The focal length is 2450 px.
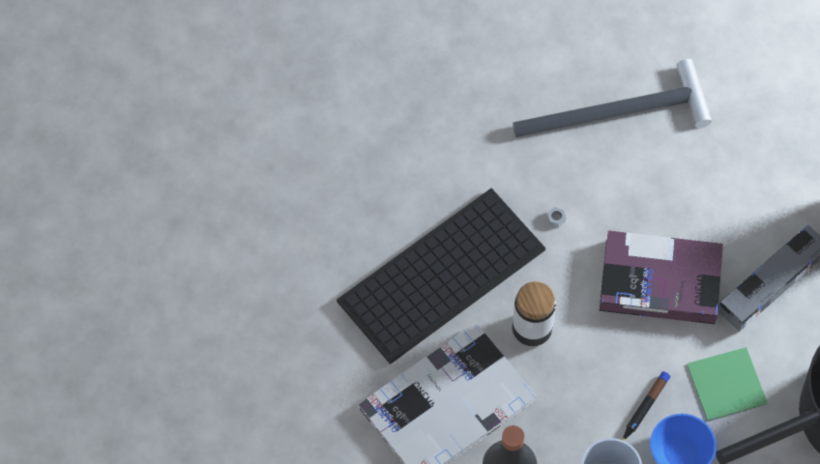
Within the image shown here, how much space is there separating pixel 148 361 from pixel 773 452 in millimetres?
933

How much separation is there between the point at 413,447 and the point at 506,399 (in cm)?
15.6

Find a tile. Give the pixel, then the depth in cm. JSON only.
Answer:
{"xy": [727, 384], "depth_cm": 363.1}

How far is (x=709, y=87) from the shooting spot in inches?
151.48

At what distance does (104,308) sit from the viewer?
145.03 inches

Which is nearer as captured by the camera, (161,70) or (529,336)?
(529,336)

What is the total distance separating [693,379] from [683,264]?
0.177m

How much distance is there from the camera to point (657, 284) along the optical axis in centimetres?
366.8

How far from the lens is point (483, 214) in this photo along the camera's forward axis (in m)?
3.734

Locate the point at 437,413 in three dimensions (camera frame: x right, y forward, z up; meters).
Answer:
(0.040, 3.596, -0.266)

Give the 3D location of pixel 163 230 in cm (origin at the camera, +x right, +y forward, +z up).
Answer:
(-37.6, 373.9, 0.2)

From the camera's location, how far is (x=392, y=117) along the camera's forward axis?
150.53 inches

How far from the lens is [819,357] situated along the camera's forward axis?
11.776 feet

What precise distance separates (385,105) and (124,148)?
41.2 centimetres

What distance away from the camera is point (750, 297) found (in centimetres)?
365.4

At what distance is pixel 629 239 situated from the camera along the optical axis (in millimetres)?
3700

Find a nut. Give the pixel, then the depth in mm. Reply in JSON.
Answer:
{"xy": [560, 214], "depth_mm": 3745}

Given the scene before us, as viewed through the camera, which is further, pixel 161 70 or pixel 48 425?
pixel 161 70
